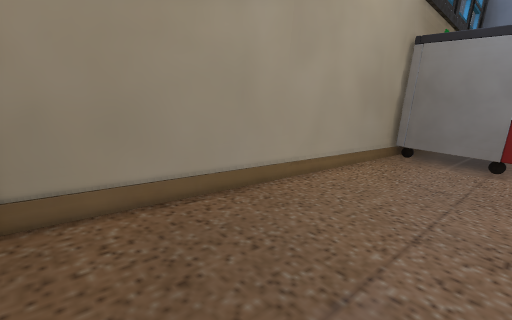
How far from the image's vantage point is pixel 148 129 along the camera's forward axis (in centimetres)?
73.6

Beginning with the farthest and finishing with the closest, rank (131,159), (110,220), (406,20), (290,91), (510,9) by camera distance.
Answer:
(510,9), (406,20), (290,91), (131,159), (110,220)

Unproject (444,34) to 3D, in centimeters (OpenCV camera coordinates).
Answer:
(119.0, -79.2, 166.7)

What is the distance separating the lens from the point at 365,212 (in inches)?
33.25

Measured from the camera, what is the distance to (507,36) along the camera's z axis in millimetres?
1460

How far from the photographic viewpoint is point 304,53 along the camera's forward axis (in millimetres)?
1105

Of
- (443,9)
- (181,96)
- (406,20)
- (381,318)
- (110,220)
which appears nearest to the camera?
(381,318)

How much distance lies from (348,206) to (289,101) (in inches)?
19.14

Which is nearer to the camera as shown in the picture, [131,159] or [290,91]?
[131,159]

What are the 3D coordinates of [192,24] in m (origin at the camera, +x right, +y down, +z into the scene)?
(-0.183, -0.390, 0.759)

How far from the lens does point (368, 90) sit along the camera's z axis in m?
1.541

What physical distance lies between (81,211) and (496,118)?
2051mm

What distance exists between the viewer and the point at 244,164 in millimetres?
1005

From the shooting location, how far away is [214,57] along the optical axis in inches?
32.59

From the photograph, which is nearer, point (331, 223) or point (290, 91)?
point (331, 223)

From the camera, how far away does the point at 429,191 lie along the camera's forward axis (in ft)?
3.705

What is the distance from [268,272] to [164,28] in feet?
2.173

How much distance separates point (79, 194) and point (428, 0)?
2.329m

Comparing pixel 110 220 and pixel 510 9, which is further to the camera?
pixel 510 9

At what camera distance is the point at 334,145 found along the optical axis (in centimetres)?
141.3

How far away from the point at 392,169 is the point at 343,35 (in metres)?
0.785

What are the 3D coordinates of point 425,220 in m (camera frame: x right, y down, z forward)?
(0.523, 0.187, 0.816)

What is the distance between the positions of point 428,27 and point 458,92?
65.0 centimetres
